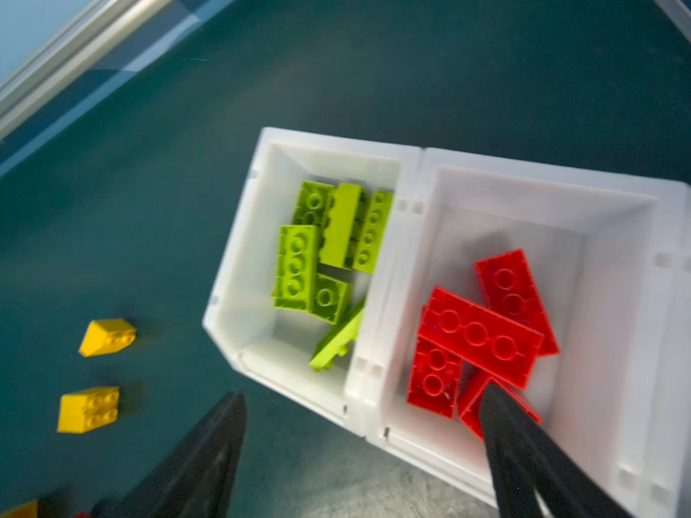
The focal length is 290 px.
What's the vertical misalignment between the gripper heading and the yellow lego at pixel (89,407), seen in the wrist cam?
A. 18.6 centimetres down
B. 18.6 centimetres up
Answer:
A
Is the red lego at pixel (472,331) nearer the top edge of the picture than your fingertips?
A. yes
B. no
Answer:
A
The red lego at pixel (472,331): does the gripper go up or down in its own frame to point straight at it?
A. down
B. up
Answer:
A
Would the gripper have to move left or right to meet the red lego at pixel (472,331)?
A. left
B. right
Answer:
B
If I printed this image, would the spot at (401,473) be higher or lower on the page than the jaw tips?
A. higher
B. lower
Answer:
B
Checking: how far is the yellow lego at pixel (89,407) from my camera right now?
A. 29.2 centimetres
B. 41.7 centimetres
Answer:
A
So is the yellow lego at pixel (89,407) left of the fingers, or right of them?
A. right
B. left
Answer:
B
